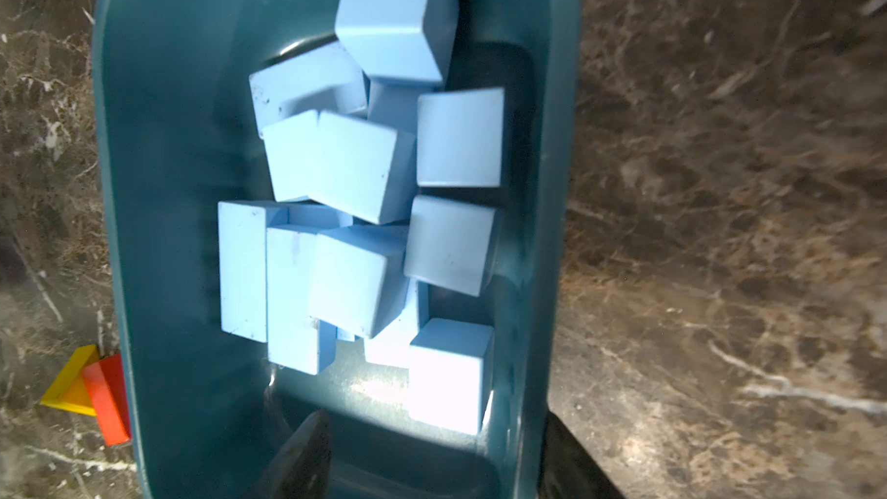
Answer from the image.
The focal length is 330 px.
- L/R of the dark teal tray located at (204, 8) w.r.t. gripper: Left
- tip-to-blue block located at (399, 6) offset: 0.9 cm to the left, 10.3 cm up, 5.9 cm forward
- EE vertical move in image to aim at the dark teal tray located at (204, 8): Up
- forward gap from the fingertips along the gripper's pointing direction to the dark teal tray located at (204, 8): 9.5 cm
